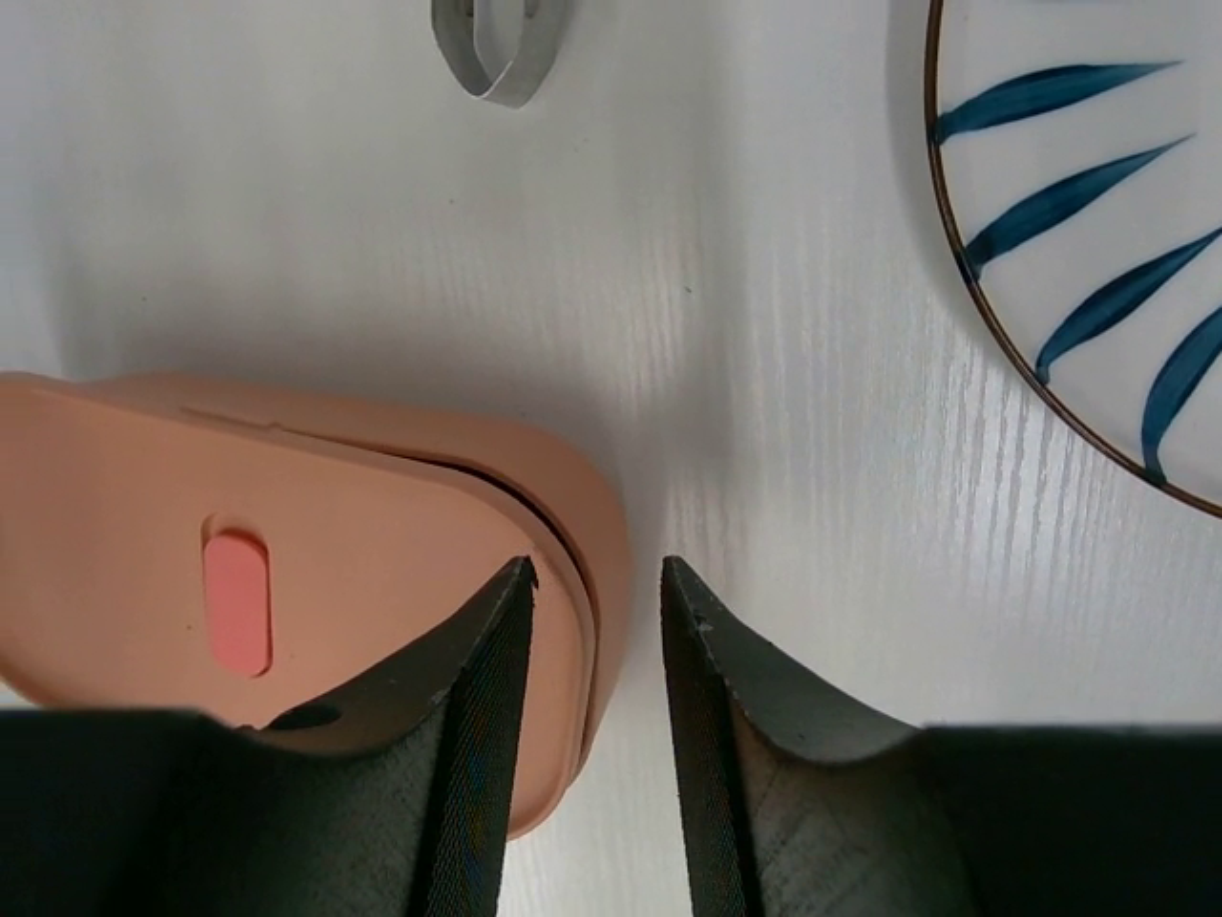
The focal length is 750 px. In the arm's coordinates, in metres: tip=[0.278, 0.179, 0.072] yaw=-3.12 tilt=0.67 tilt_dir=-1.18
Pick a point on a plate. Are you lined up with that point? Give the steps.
Plate: pixel (1075, 109)
Spot straight below the gripper: (654, 486)
Offset right in the image ≈ 0.087 m
Offset up in the image ≈ 0.089 m
Image right, in the arm's axes = (cos(yaw), sin(yaw)) = (cos(-3.12), sin(-3.12)) = (-1.000, -0.022)
Image up, in the arm's axes = (-sin(yaw), cos(yaw)) = (0.022, -1.000)
Move = offset right · image right + offset up · image up = 0.087 · (-1.000, -0.022) + 0.089 · (0.022, -1.000) = (-0.085, -0.091) m
Goal = tip + move = (0.278, 0.179) + (-0.085, -0.091) = (0.193, 0.088) m
Distance to move = √((-0.085)² + (-0.091)²) = 0.125 m
Lined up (within 0.02 m)? 0.125 ≥ 0.02, so no
